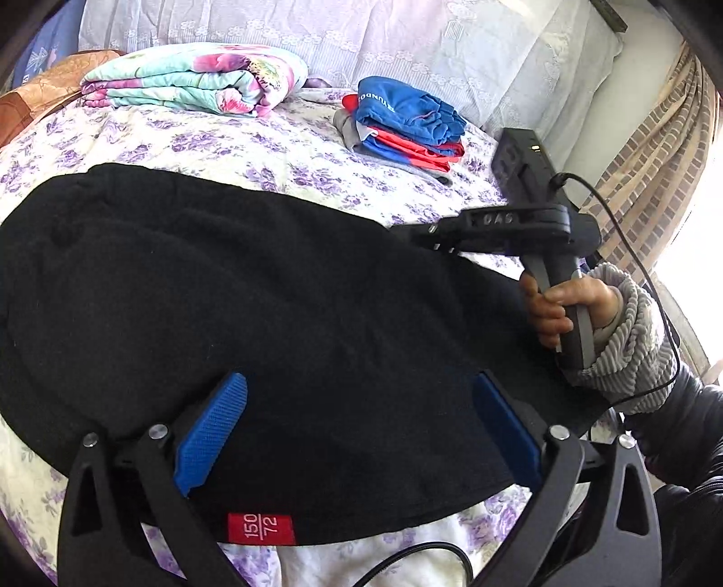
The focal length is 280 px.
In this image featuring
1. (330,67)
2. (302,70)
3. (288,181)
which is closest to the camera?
(288,181)

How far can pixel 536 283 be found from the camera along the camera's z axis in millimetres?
194

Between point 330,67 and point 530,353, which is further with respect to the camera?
point 330,67

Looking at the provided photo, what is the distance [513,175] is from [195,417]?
278 millimetres

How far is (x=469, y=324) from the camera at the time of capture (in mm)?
203

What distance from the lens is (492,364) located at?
0.632 feet

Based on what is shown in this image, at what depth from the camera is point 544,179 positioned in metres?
0.17

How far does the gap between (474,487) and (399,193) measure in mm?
361

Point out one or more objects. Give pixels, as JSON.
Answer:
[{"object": "brick-patterned curtain", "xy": [655, 158]}, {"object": "rolled floral blanket", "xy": [194, 81]}, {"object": "red size tag", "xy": [261, 527]}, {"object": "black cable", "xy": [431, 546]}]

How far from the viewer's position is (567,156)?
2.624 feet

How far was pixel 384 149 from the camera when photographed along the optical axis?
443 millimetres

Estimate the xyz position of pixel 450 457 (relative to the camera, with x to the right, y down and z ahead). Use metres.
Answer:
(0.050, 0.086, 0.127)

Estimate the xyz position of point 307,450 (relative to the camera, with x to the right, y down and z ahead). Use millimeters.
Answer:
(-22, 66, 105)

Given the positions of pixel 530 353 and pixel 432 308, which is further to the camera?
pixel 530 353

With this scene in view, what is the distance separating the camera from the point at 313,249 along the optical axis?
0.17 metres

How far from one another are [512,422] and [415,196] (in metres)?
0.37

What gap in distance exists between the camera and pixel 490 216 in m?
0.17

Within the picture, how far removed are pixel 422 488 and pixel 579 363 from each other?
0.578ft
